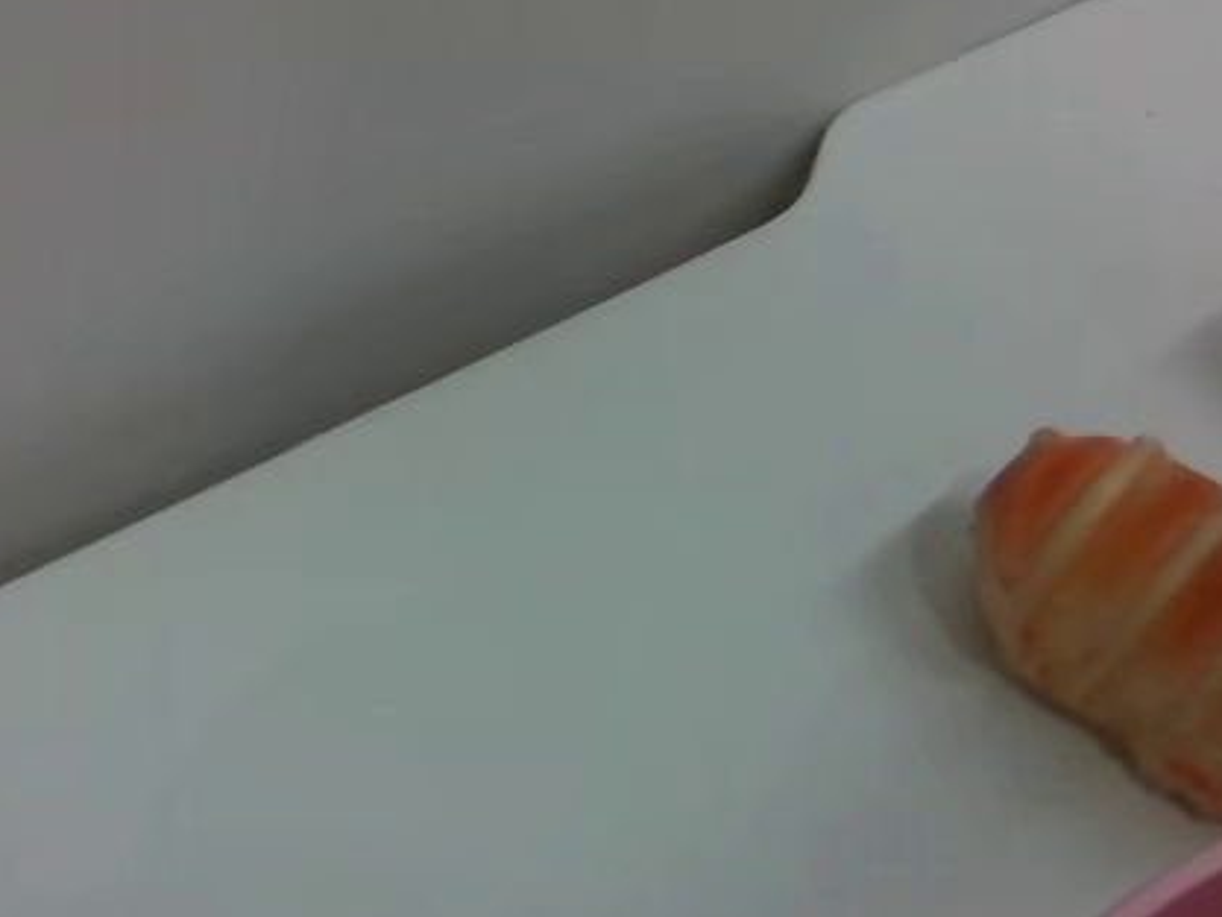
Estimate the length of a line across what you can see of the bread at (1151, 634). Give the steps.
True size ≈ 6.8 cm
Opposite edges: (1151, 443), (1151, 786)
Size in pixels = 786 - 443 = 343 px
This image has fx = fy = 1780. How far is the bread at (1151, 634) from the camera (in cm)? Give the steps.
Distance from the camera = focal length × true size / size in pixels = 1780 × 6.8 / 343 = 35.3 cm
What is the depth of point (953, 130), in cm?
49.4
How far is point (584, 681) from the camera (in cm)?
35.7
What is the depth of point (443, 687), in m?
0.353
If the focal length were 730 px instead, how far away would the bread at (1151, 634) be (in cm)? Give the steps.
Distance from the camera = focal length × true size / size in pixels = 730 × 6.8 / 343 = 14.5 cm
